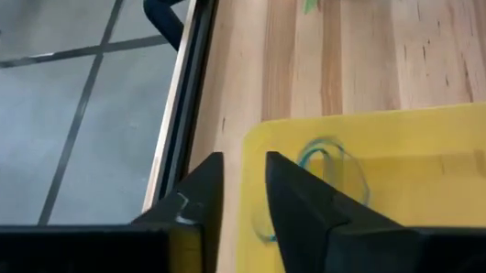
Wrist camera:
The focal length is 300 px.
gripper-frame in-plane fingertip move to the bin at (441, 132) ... 0.137 metres to the right; 0.023 metres down
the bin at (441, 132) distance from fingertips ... 0.164 metres
